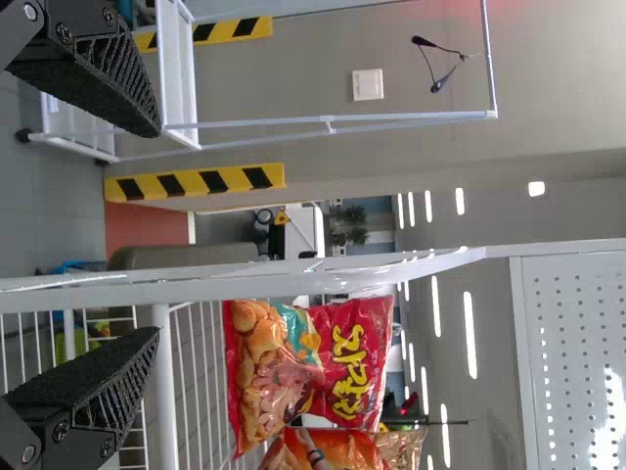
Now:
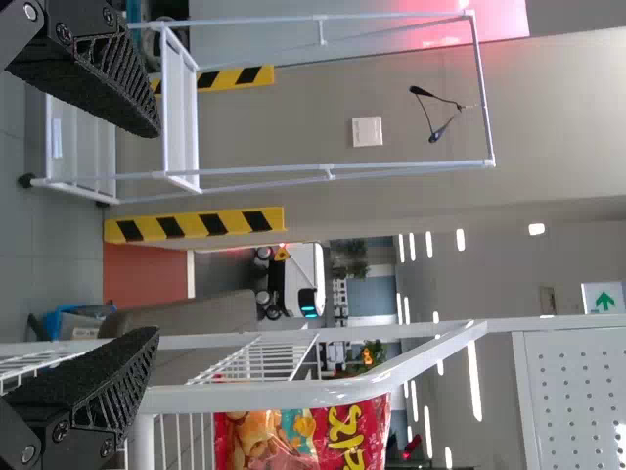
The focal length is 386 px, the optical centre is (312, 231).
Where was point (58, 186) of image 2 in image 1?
[56, 141]
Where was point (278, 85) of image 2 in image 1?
[276, 37]
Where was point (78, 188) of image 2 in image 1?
[76, 144]
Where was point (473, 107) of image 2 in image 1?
[477, 56]
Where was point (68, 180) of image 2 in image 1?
[66, 135]
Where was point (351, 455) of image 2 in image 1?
[354, 368]
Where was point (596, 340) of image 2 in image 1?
[591, 263]
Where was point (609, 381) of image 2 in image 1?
[602, 302]
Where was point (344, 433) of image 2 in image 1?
[348, 349]
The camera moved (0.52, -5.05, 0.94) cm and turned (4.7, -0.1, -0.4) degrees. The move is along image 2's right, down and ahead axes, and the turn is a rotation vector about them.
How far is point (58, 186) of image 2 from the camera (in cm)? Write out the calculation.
Same point in image 1: (56, 141)
Lens distortion: small
Without the rotation = (56, 141) rotated by (-4.7, 0.1, 0.4) degrees = (61, 172)
Disparity in y = 172 - 186 = -14 px
Pixels from centre = 172 - 231 = -59 px
Depth = (focal length × move down - pixels from centre × move ahead) / disparity = (386 × (-5.05) - (-59) × 0.94) / (-14) = (-1949.3 - (-55.46)) / (-14) = -1893.84 / (-14) = 135.3 cm
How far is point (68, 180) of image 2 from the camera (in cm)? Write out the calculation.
Same point in image 1: (66, 135)
Lens distortion: small
Without the rotation = (66, 135) rotated by (-4.7, 0.1, 0.4) degrees = (72, 166)
Disparity in y = 166 - 180 = -14 px
Pixels from centre = 166 - 231 = -65 px
Depth = (focal length × move down - pixels from centre × move ahead) / disparity = (386 × (-5.05) - (-65) × 0.94) / (-14) = (-1949.3 - (-61.1)) / (-14) = -1888.2 / (-14) = 134.9 cm
